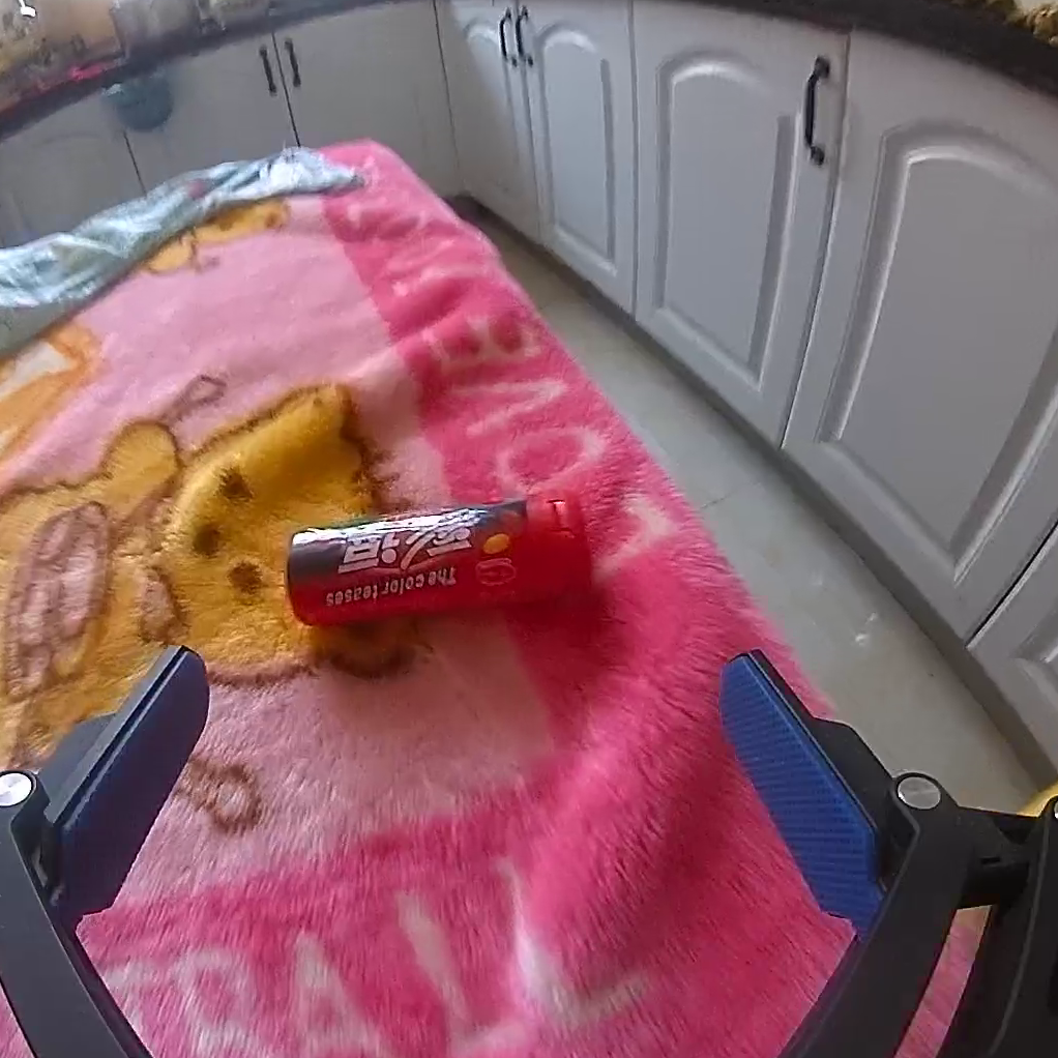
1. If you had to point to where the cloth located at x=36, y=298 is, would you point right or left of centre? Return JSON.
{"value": "left"}
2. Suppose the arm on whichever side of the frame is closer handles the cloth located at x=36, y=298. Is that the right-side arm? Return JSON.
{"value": "no"}
